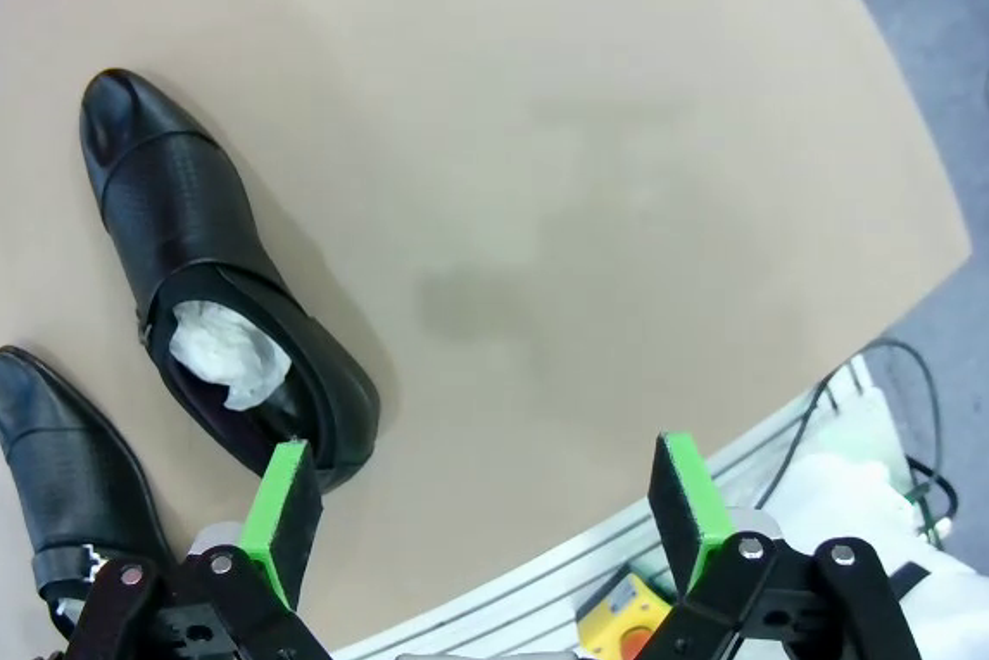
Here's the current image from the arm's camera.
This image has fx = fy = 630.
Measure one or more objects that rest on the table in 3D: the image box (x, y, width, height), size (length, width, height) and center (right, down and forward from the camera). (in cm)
1. black leather shoe: [81, 69, 299, 420]; [26.0, 8.2, 9.4]; [-15.4, -3.4, 30.0] cm

